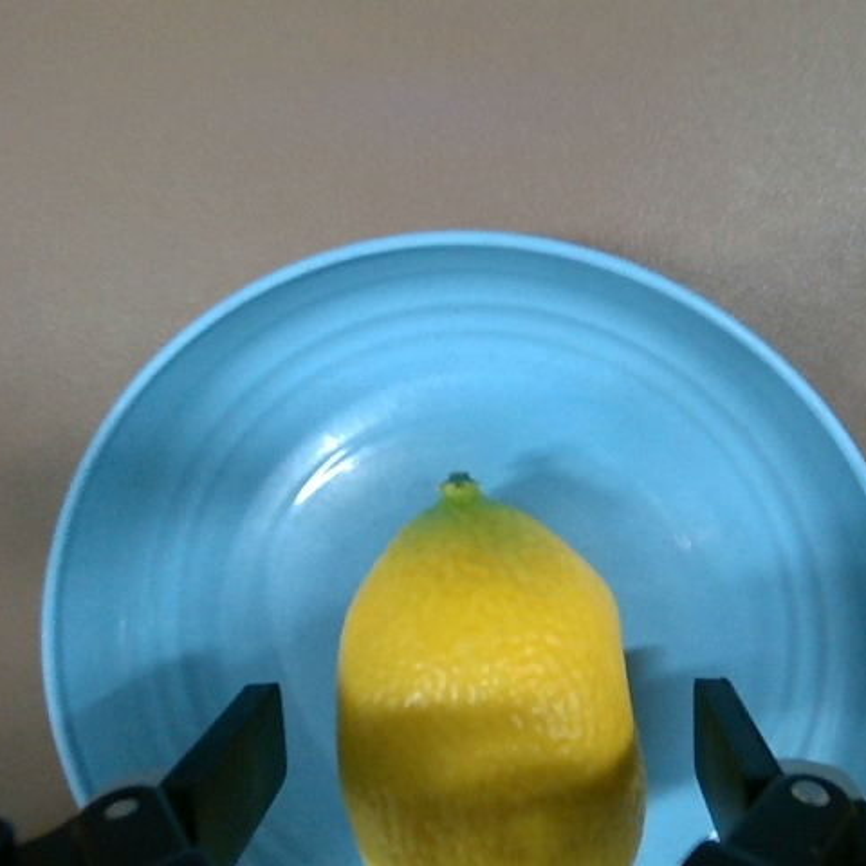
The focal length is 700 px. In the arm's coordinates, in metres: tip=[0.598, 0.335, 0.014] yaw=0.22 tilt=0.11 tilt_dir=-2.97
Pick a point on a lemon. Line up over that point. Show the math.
Lemon: pixel (491, 695)
Going straight down, the gripper lands at: (490, 690)
Offset right in the picture ≈ 0.008 m
Offset up in the picture ≈ 0.021 m
Picture right, in the arm's axes = (cos(yaw), sin(yaw)) = (cos(0.22), sin(0.22)) = (0.976, 0.218)
Picture up, in the arm's axes = (-sin(yaw), cos(yaw)) = (-0.218, 0.976)
Move = offset right * picture right + offset up * picture up = 0.008 * (0.976, 0.218) + 0.021 * (-0.218, 0.976) = (0.003, 0.022) m
Goal = tip + move = (0.598, 0.335) + (0.003, 0.022) = (0.601, 0.357) m
Distance to move = sqrt(0.003^2 + 0.022^2) = 0.022 m
Already lined up (within 0.02 m)? 0.022 >= 0.02, so no
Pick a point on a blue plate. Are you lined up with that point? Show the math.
Blue plate: pixel (226, 469)
Going straight down, the gripper lands at: (490, 690)
Offset right in the picture ≈ -0.064 m
Offset up in the picture ≈ 0.051 m
Picture right, in the arm's axes = (cos(yaw), sin(yaw)) = (cos(0.22), sin(0.22)) = (0.976, 0.218)
Picture up, in the arm's axes = (-sin(yaw), cos(yaw)) = (-0.218, 0.976)
Move = offset right * picture right + offset up * picture up = -0.064 * (0.976, 0.218) + 0.051 * (-0.218, 0.976) = (-0.074, 0.036) m
Goal = tip + move = (0.598, 0.335) + (-0.074, 0.036) = (0.524, 0.371) m
Distance to move = sqrt((-0.074)^2 + 0.036^2) = 0.082 m
Lined up (within 0.02 m)? 0.082 >= 0.02, so no
